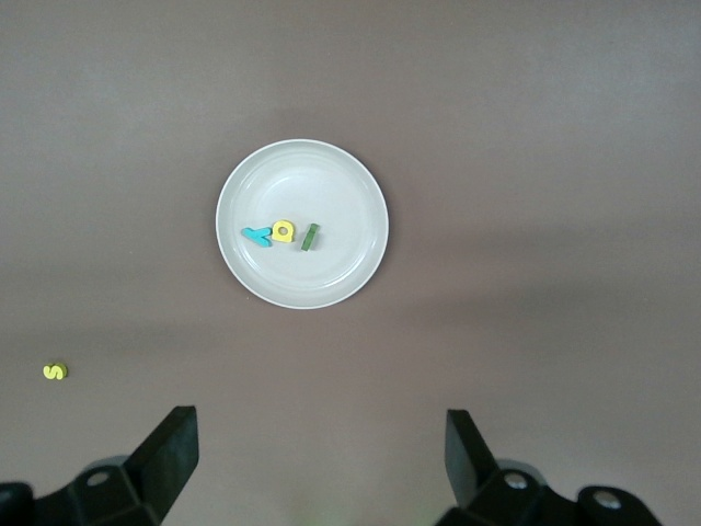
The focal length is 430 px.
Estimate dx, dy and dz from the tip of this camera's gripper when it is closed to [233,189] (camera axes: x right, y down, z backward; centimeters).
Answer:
(-12.6, -14.6, -32.0)

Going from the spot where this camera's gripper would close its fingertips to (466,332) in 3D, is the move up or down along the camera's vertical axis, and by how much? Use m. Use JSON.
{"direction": "down", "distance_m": 0.029}

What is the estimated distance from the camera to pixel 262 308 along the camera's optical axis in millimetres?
540

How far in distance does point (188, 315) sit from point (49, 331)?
0.602ft

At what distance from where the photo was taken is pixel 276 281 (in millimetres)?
522

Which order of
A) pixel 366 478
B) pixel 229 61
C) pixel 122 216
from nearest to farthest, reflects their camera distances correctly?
pixel 229 61 < pixel 122 216 < pixel 366 478

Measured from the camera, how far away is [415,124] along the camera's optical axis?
1.596ft

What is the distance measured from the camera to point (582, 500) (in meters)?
0.097

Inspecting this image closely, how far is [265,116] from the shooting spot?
1.579ft

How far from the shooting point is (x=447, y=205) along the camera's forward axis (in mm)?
511

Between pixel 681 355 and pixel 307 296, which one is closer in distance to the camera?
pixel 307 296

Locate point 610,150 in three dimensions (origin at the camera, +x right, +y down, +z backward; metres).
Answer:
(0.305, -0.135, -0.498)

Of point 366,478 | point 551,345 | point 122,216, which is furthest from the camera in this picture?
point 366,478

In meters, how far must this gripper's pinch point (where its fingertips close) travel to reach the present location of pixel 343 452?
0.480

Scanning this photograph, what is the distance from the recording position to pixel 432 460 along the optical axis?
1.981ft

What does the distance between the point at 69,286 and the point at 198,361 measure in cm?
18.5

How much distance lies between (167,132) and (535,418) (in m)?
0.603

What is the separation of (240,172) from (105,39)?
202 mm

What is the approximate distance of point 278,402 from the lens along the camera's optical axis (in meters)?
0.575

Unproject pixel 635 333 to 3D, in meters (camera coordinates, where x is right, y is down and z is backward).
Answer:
(0.375, 0.092, -0.557)

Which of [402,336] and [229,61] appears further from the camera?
[402,336]

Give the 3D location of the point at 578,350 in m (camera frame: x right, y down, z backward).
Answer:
(0.301, 0.114, -0.562)

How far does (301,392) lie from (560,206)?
40.8 cm

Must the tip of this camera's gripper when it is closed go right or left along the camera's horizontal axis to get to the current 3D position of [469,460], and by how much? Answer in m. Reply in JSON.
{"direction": "right", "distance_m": 0.043}

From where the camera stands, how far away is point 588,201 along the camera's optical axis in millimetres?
512

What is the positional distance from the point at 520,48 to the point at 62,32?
1.645ft

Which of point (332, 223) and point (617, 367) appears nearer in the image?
point (332, 223)
